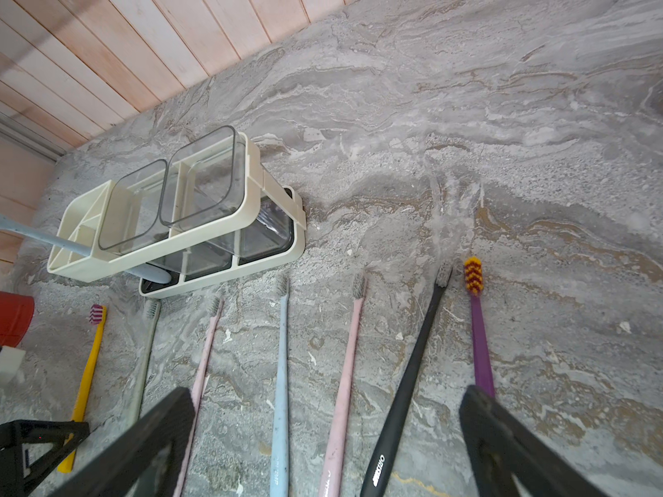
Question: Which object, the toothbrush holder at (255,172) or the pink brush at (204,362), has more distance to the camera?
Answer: pink brush

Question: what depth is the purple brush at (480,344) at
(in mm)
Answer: 208

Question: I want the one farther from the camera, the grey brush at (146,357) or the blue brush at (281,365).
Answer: grey brush

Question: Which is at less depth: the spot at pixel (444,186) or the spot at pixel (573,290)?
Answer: spot at pixel (573,290)

